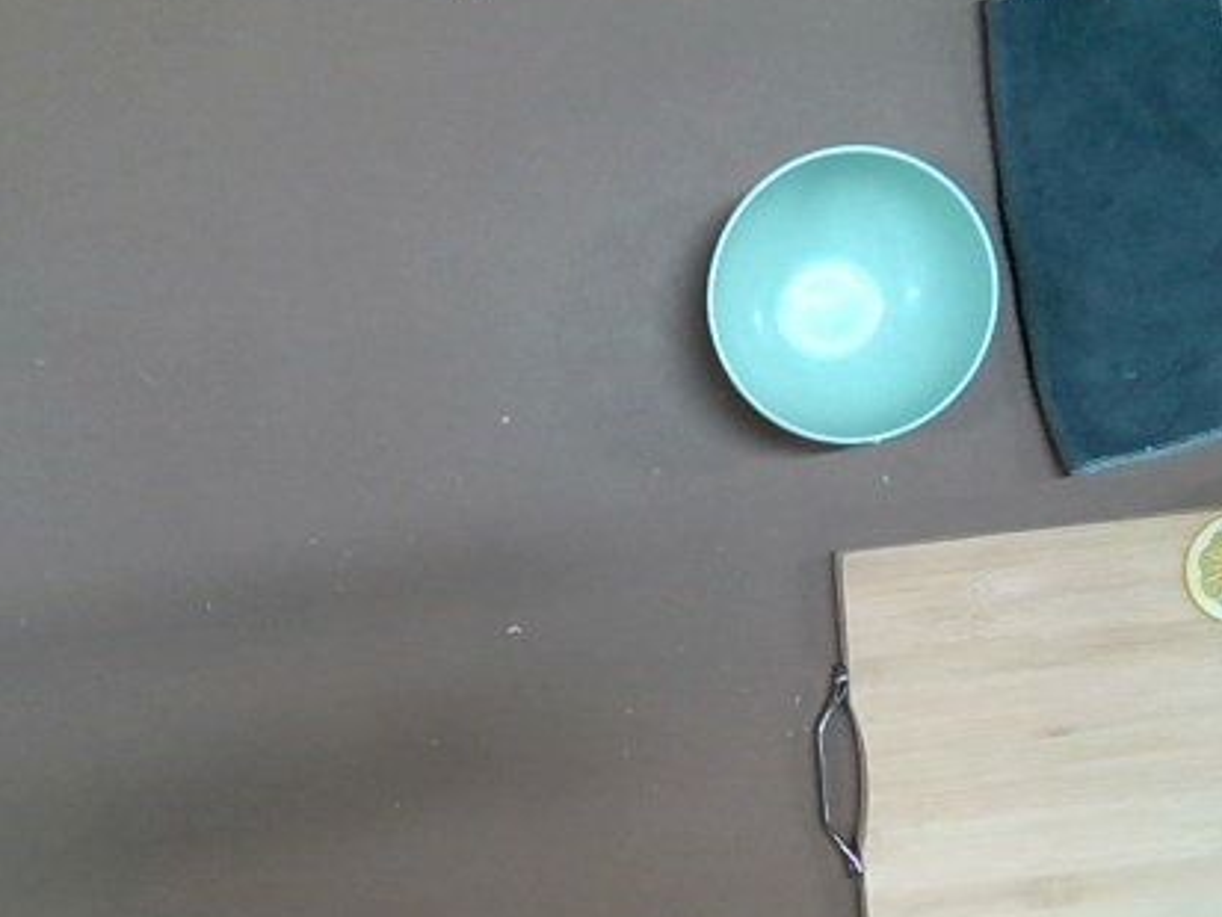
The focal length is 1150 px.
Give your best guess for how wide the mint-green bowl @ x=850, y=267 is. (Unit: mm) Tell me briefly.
About 133 mm.
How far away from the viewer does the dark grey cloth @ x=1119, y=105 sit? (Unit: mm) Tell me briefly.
Roughly 554 mm.
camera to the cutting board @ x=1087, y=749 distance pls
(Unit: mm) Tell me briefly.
Around 596 mm.
